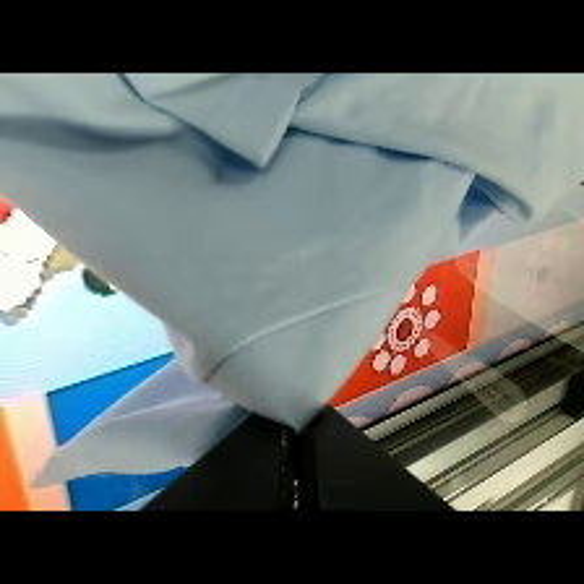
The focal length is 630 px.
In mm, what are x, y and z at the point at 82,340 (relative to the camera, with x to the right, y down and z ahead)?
(-80, 16, 261)

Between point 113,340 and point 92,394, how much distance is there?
0.026 meters

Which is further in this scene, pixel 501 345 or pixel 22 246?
pixel 501 345

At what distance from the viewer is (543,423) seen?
52.4 cm

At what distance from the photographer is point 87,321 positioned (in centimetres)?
25.9

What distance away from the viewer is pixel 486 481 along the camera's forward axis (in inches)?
19.12

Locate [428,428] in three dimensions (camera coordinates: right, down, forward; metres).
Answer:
(0.109, 0.089, 0.437)

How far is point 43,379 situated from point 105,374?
2.7 centimetres

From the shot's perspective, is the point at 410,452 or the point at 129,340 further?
the point at 410,452

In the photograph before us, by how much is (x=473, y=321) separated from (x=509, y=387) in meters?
0.090

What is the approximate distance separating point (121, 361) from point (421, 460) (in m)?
0.252

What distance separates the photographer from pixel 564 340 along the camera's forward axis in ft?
1.657

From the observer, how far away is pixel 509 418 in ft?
1.621

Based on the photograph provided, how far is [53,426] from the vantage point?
10.50 inches

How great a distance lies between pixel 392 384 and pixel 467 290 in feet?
0.261

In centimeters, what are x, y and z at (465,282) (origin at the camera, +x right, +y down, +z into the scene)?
(12.4, -1.2, 40.4)

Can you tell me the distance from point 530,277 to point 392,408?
14.2cm

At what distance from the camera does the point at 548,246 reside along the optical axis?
1.461 ft

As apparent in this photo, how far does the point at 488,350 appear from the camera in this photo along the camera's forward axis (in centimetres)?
44.7

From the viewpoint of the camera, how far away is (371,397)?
0.389 m

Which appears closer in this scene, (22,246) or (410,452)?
(22,246)
